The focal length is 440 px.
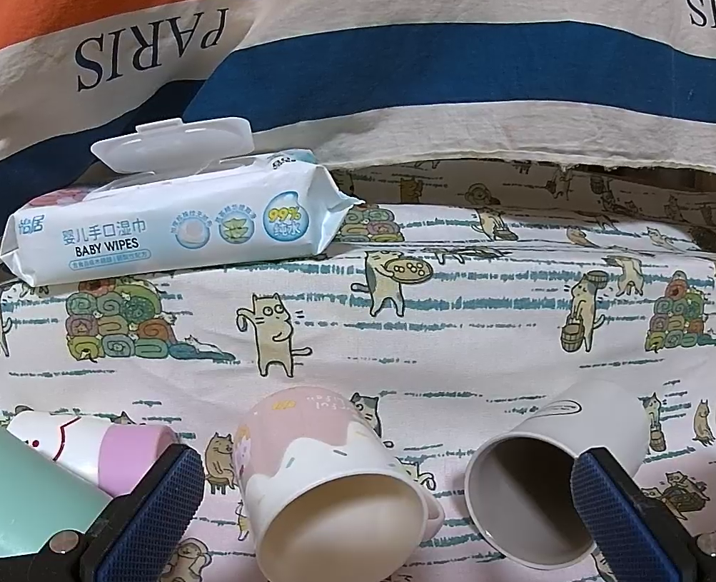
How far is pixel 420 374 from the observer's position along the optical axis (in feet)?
0.854

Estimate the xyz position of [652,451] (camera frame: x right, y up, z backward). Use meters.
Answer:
(0.236, -0.126, -0.277)

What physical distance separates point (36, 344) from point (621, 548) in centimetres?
30.9

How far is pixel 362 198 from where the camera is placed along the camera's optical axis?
382 millimetres

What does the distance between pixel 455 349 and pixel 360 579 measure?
144mm

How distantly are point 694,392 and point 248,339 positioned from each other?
36.3 centimetres

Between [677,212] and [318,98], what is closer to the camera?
[318,98]

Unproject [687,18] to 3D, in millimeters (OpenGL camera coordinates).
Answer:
(293, 259, -256)

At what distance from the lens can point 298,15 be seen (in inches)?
10.01

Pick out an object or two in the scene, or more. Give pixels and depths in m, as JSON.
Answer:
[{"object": "white cup", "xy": [545, 488], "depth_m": 0.248}]

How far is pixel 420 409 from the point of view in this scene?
26.9 centimetres

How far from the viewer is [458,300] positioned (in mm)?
253

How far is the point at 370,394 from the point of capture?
0.861 feet

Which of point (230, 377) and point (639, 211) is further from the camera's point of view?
point (639, 211)

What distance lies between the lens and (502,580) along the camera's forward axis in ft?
0.602

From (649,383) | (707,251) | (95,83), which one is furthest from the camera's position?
(707,251)

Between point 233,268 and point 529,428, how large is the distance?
179 mm

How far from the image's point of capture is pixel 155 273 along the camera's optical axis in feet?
0.767
